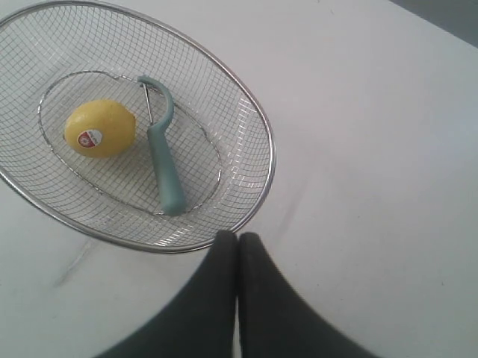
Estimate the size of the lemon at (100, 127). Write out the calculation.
Actual size ~ 5.4 cm
Edge pixels: (100, 99), (100, 156)
Size in the image = 156 - 99 = 57 px
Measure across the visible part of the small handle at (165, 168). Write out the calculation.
Actual size ~ 1.9 cm
Edge pixels: (155, 171), (174, 167)
Size in the image = sqrt((174 - 155)**2 + (171 - 167)**2) = 19 px
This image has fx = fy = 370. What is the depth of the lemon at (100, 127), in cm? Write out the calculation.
Depth = focal length * actual size / size in the image = 370 * 5.4 / 57 = 35.1 cm
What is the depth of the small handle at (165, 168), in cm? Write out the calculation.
Depth = focal length * actual size / size in the image = 370 * 1.9 / 19 = 37.0 cm
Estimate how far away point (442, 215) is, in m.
0.417
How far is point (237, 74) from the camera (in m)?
0.443
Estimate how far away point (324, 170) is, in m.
0.419
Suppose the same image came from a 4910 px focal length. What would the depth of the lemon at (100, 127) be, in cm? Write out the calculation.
Depth = focal length * actual size / size in the image = 4910 * 5.4 / 57 = 465.2 cm
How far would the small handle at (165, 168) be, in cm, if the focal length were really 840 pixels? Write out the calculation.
Depth = focal length * actual size / size in the image = 840 * 1.9 / 19 = 84.0 cm
